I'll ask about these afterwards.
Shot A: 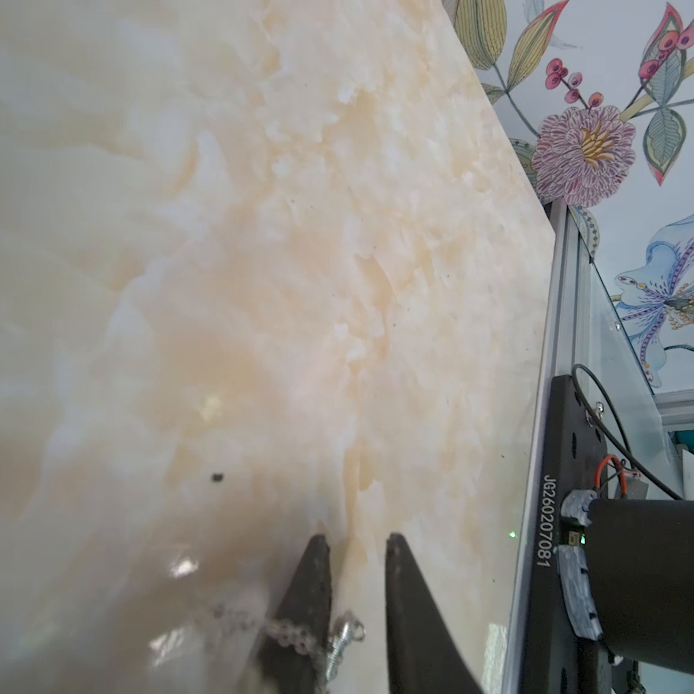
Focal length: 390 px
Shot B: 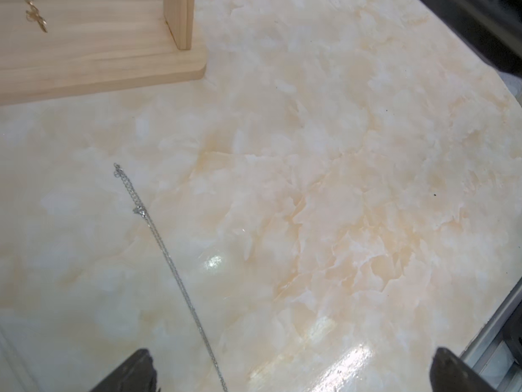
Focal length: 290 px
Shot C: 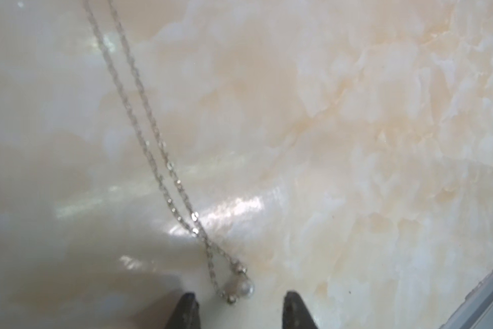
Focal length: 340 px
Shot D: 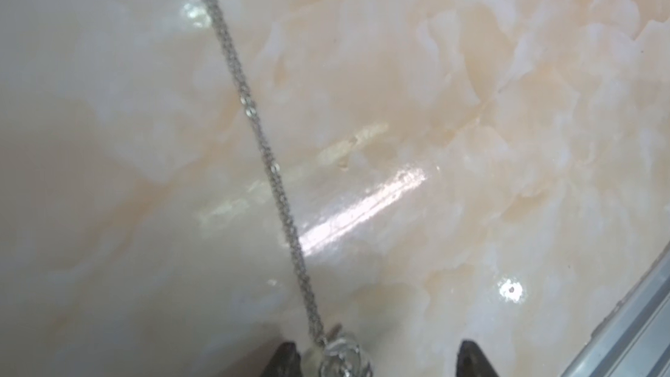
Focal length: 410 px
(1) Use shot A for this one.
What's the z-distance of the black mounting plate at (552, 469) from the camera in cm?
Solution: 21
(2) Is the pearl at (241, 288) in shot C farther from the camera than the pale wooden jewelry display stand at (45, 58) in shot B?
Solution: no
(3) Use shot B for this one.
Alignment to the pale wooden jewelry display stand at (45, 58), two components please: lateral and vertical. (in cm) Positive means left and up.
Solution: [19, 8]
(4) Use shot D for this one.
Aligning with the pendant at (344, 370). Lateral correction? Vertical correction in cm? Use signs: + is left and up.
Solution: [1, -1]
